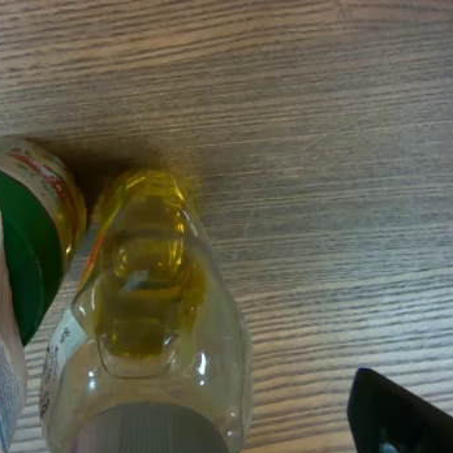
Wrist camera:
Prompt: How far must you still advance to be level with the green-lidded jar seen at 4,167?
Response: 2.5 in.

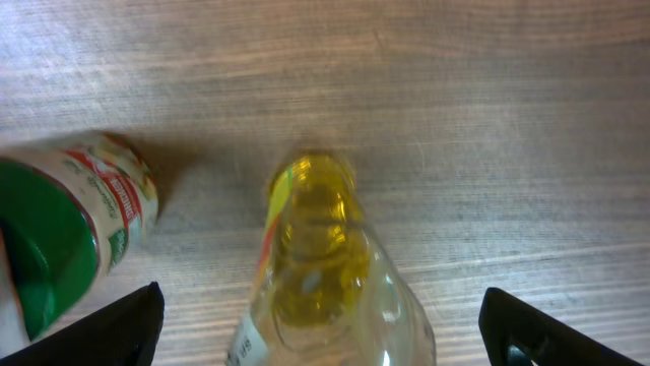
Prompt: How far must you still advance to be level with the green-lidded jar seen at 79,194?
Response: 1.3 in.

